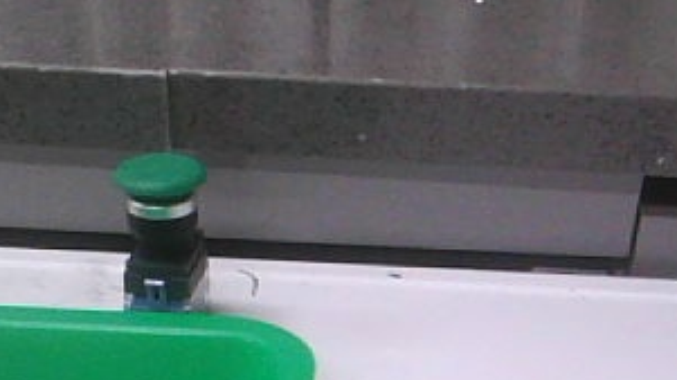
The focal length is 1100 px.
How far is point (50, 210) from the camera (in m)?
0.555
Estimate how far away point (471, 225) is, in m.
0.549
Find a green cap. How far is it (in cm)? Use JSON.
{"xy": [163, 176], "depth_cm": 45.0}
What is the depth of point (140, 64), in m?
0.515
